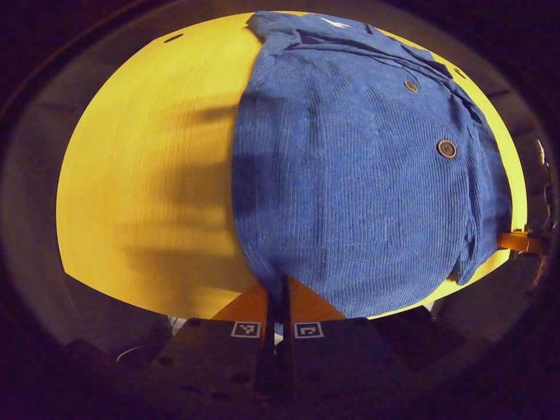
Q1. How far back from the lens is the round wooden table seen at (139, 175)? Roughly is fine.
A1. About 16 centimeters from the camera.

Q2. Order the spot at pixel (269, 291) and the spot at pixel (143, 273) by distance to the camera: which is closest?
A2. The spot at pixel (269, 291) is closer.

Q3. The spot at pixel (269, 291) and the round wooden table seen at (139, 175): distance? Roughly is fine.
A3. Looks like 19 centimeters.

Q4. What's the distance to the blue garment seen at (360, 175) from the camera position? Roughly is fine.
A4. It's about 14 centimeters away.

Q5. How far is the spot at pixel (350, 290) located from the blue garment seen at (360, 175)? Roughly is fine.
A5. I'd say 11 centimeters.

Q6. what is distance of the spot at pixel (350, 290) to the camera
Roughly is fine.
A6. Its depth is about 14 centimeters.

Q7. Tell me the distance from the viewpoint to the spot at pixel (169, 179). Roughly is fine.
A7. Somewhere near 16 centimeters.

